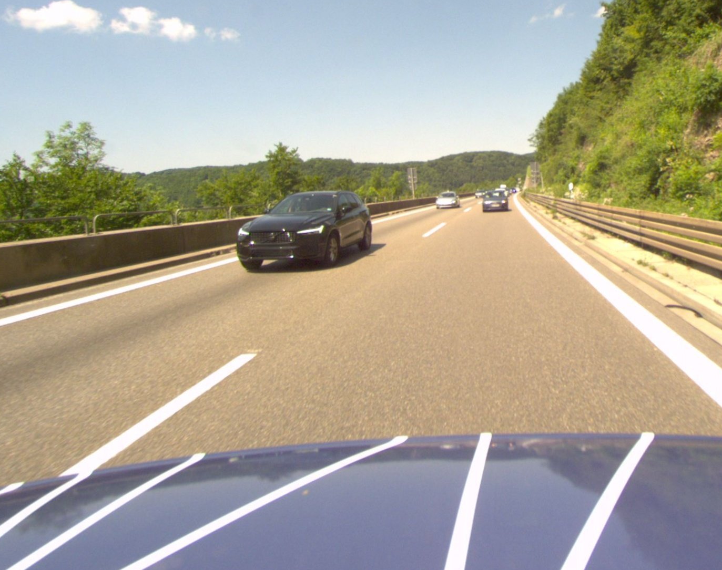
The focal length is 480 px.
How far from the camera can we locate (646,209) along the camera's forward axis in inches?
452

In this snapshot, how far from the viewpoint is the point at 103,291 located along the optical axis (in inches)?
409

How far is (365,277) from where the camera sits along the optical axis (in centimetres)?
993

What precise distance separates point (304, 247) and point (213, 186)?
26.9 m

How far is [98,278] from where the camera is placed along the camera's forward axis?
36.6ft

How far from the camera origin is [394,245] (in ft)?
49.1

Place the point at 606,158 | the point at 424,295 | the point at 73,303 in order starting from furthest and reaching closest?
1. the point at 606,158
2. the point at 73,303
3. the point at 424,295

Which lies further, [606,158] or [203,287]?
[606,158]

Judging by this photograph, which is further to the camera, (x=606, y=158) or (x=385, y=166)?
(x=385, y=166)

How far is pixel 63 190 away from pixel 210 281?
12.3 m

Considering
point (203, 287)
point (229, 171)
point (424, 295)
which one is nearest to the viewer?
point (424, 295)

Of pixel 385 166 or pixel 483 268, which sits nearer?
pixel 483 268

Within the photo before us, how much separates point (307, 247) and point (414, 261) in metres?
2.55

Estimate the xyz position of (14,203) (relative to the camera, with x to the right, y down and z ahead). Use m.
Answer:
(-11.13, -3.01, 19.42)

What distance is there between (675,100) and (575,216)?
5529 millimetres

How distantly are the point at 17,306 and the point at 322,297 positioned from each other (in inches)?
177

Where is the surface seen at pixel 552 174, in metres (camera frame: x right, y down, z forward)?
(21.78, -12.21, 50.25)

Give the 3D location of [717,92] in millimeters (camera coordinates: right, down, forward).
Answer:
(9648, -5103, 10525)

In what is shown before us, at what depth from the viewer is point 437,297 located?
7572 mm

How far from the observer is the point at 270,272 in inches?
442

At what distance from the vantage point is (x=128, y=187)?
20.9 m

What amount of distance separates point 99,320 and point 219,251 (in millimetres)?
6736

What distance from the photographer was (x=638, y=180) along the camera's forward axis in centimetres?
1355
